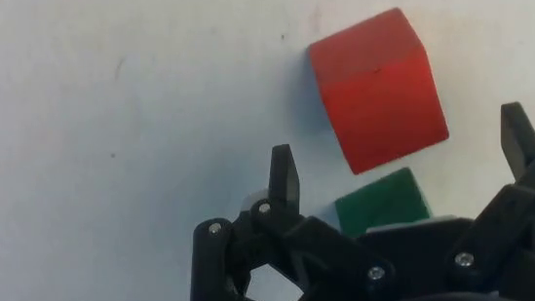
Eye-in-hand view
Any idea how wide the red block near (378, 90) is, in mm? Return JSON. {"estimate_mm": 48}
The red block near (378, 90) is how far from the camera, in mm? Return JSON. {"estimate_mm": 255}
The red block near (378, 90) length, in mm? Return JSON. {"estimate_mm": 68}
